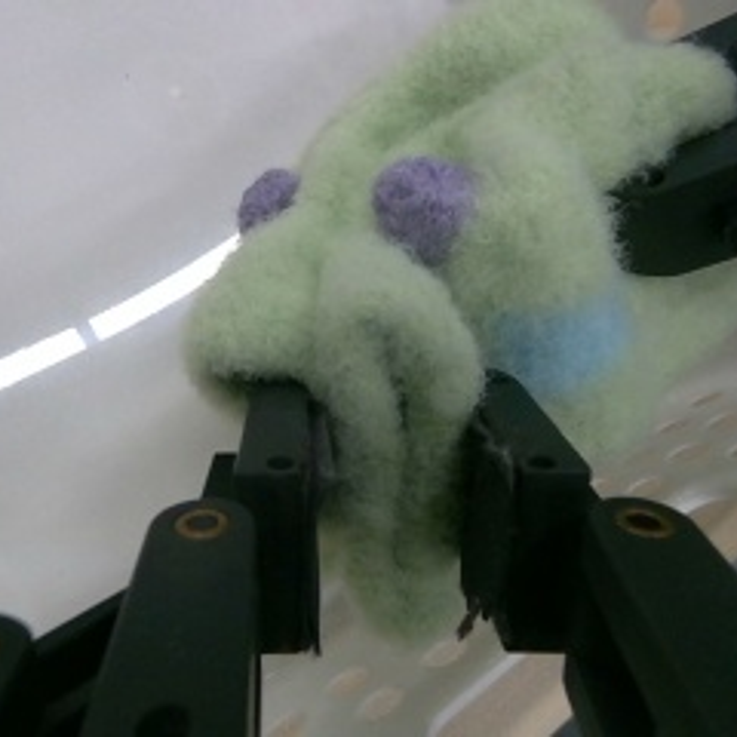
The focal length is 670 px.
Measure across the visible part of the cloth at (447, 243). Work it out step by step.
Real size ≈ 7.0 cm
Edges: (326, 127), (641, 429)
Size in the image = sqrt((641 - 326)^2 + (429 - 127)^2) = 436 px
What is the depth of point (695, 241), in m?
0.100
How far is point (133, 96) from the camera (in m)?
0.165
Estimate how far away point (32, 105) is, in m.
0.156
